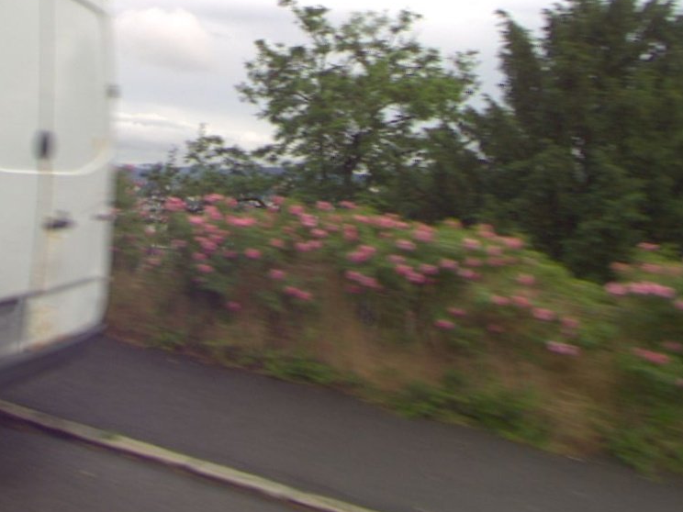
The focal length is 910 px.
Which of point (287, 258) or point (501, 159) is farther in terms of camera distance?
point (501, 159)

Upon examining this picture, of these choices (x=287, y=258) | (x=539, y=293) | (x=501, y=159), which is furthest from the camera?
(x=501, y=159)

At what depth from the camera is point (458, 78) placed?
80.9 feet

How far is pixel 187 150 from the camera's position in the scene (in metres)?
25.7

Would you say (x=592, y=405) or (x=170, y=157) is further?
(x=170, y=157)

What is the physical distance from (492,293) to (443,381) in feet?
2.20

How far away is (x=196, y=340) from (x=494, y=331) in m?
2.12

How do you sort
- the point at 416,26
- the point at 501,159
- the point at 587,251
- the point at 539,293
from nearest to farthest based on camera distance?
the point at 539,293 < the point at 587,251 < the point at 501,159 < the point at 416,26

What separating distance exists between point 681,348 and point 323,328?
89.4 inches

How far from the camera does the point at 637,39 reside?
47.8ft

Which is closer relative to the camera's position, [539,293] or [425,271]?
[425,271]

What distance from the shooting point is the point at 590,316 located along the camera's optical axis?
6261 mm

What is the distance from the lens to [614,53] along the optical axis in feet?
46.0

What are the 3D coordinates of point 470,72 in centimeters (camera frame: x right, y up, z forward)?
(318, 451, 2394)

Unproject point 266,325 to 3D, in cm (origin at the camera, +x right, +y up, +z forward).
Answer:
(-58, -50, 690)

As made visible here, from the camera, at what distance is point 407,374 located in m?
6.48

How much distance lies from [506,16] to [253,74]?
41.3ft

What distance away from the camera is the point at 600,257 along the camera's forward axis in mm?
12299

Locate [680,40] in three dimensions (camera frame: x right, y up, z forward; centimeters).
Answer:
(481, 305, 1432)

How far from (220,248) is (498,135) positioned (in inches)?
296

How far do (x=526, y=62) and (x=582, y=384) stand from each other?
8.28 meters

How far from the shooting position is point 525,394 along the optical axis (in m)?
6.14

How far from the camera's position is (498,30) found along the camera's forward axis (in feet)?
47.1
